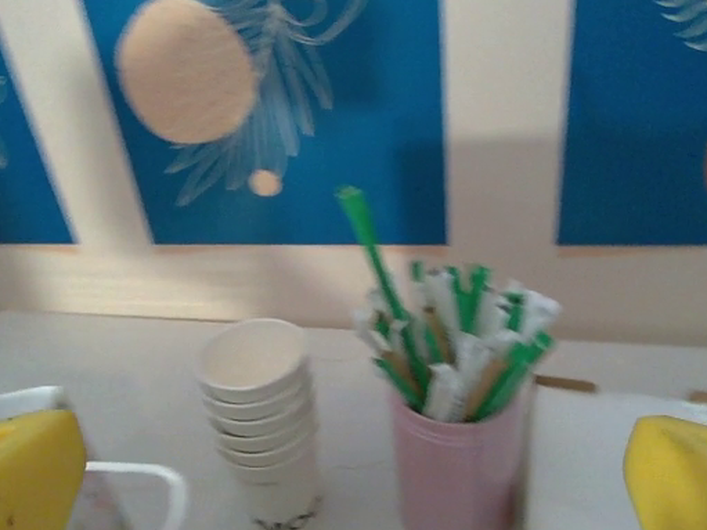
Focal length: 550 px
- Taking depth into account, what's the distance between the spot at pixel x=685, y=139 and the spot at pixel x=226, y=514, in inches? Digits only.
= 24
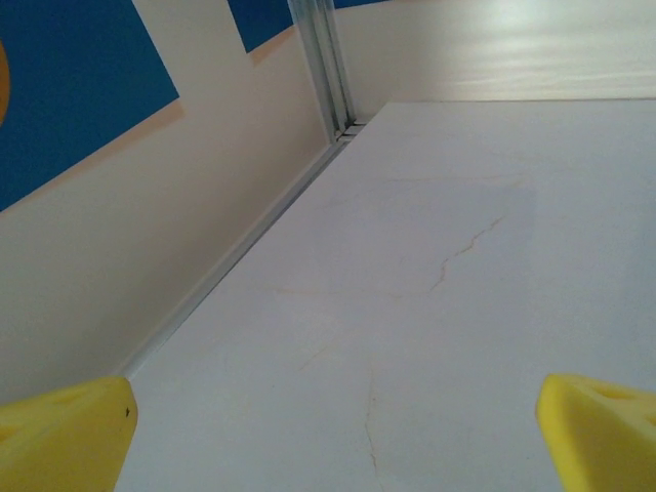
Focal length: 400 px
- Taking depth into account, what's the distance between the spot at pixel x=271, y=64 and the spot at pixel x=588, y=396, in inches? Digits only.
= 19
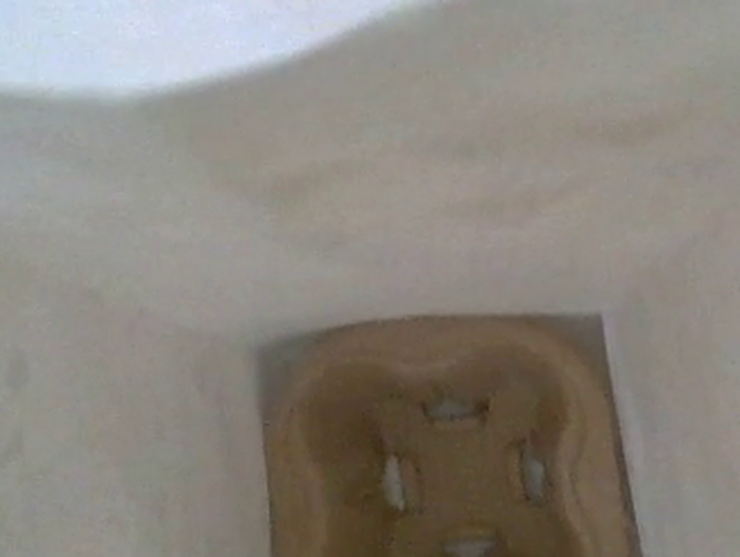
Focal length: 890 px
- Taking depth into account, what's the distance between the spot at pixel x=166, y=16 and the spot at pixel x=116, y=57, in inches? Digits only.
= 1
